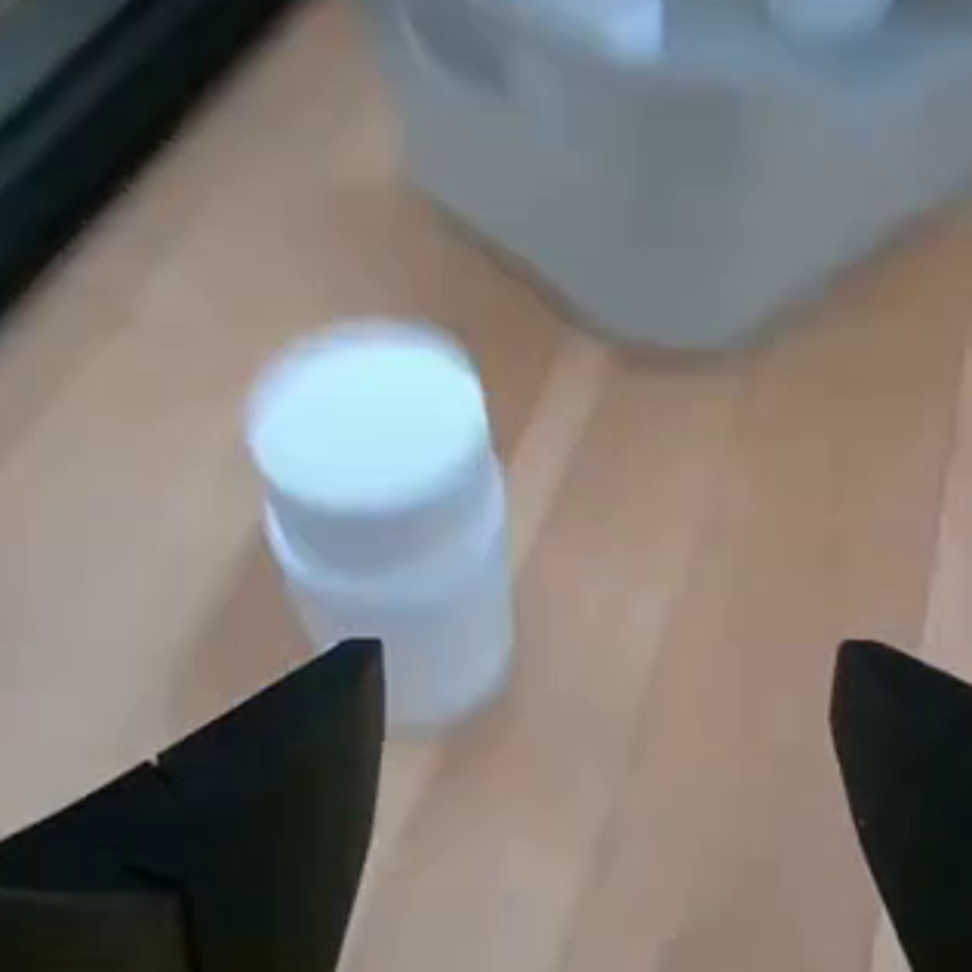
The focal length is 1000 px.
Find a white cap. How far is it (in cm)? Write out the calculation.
Position in the image: (367, 404)
Opposite edges: (262, 477), (485, 407)
Size in the image = √((485 − 262)² + (477 − 407)²) = 234 px
True size ≈ 3.4 cm
Distance = focal length × true size / size in the image = 1000 × 3.4 / 234 = 14.5 cm
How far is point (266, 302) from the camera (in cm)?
26.4
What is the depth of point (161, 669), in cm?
20.0
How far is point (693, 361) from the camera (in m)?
0.24
